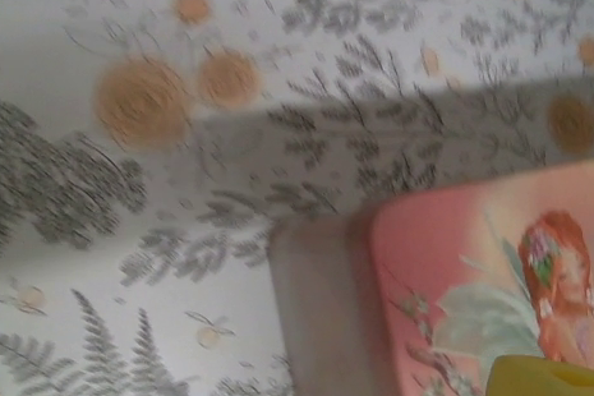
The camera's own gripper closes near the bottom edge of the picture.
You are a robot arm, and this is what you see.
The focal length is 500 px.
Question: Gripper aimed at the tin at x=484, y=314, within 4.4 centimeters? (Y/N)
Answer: N.

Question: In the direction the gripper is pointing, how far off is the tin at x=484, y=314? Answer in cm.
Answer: 5.4

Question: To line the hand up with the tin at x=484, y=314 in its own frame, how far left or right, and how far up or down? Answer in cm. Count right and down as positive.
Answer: [7.7, 2.8]

